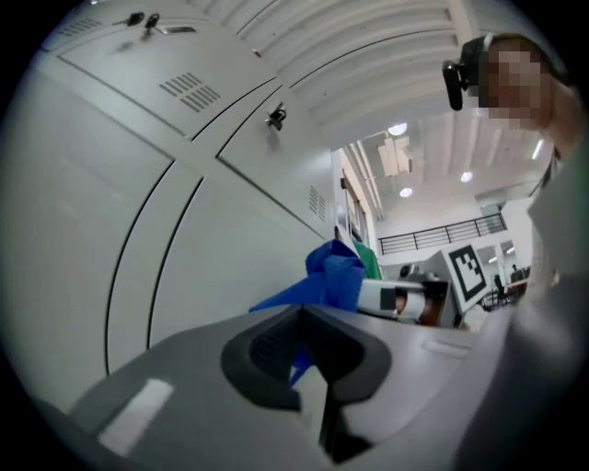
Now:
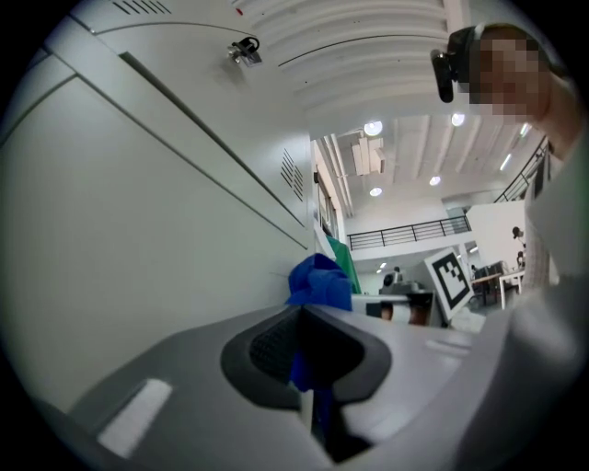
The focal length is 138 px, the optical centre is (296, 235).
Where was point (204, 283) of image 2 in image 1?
[276, 268]
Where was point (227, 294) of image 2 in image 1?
[284, 274]
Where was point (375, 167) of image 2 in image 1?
[403, 167]
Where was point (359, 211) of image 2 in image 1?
[389, 213]
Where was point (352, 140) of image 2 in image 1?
[377, 141]
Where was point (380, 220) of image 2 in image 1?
[412, 222]
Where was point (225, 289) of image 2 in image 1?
[283, 272]
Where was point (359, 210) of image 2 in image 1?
[389, 212]
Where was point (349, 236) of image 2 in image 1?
[380, 240]
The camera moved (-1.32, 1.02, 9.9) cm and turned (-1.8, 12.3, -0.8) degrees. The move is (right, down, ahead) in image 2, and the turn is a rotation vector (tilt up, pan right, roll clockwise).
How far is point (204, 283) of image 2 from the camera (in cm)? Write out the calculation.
In image 1: (276, 268)
Lens distortion: too large to triangulate
Depth by eye ≈ 6.4 cm
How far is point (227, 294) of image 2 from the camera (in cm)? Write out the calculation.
In image 1: (284, 274)
Lens distortion: too large to triangulate
Depth by eye ≈ 7.6 cm
